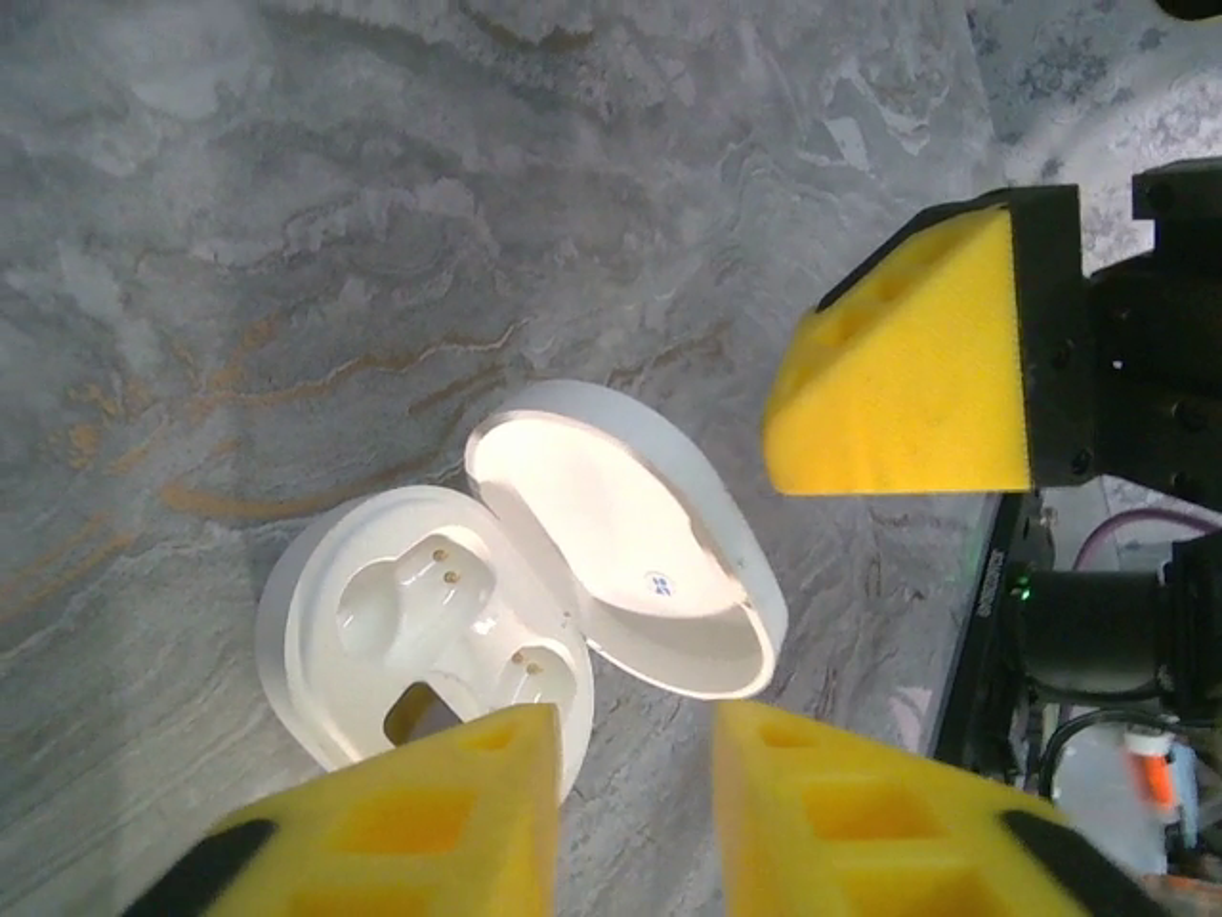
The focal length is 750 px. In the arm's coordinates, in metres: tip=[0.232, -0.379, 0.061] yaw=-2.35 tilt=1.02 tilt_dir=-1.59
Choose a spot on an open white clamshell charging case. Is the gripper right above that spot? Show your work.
Open white clamshell charging case: pixel (409, 574)
Spot straight below the gripper: (424, 707)
Offset right in the image ≈ -0.013 m
Offset up in the image ≈ 0.022 m
Image right, in the arm's axes = (cos(yaw), sin(yaw)) = (cos(-2.35), sin(-2.35)) = (-0.703, -0.711)
Image up, in the arm's axes = (-sin(yaw), cos(yaw)) = (0.711, -0.703)
Move = offset right × image right + offset up × image up = -0.013 × (-0.703, -0.711) + 0.022 × (0.711, -0.703) = (0.025, -0.006) m
Target = tip + move = (0.232, -0.379) + (0.025, -0.006) = (0.257, -0.385) m
Distance to move = √(0.025² + (-0.006)²) = 0.026 m
Lined up (within 0.02 m)? 0.026 ≥ 0.02, so no
